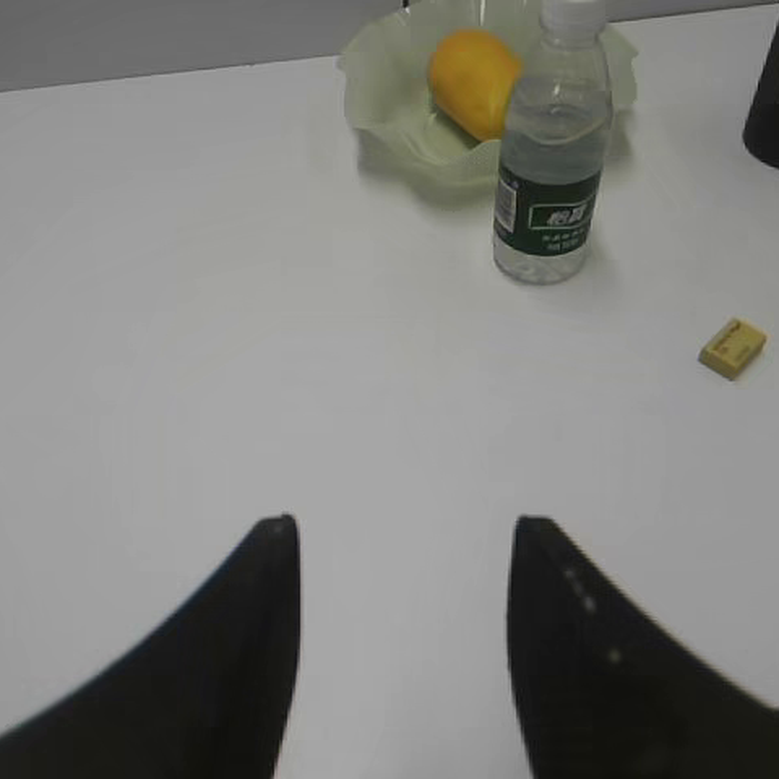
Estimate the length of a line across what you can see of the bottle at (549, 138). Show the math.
Real size ≈ 5.6 cm
Edges: (503, 131), (605, 148)
Size in the image = √((605 - 503)² + (148 - 131)²) = 103 px
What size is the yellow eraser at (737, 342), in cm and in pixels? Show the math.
Real size ≈ 3.5 cm
Edges: (713, 369), (753, 326)
Size in the image = √((753 - 713)² + (369 - 326)²) = 59 px
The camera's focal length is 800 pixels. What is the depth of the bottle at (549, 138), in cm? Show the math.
Depth = focal length · real size / size in the image = 800 · 5.6 / 103 = 43.5 cm
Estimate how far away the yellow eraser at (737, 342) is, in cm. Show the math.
Depth = focal length · real size / size in the image = 800 · 3.5 / 59 = 47.5 cm
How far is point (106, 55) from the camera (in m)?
0.666
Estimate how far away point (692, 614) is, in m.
0.358
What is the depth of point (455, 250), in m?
0.522
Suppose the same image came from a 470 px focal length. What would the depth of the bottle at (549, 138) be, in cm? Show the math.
Depth = focal length · real size / size in the image = 470 · 5.6 / 103 = 25.6 cm
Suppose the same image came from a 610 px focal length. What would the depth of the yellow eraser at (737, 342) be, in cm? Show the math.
Depth = focal length · real size / size in the image = 610 · 3.5 / 59 = 36.2 cm
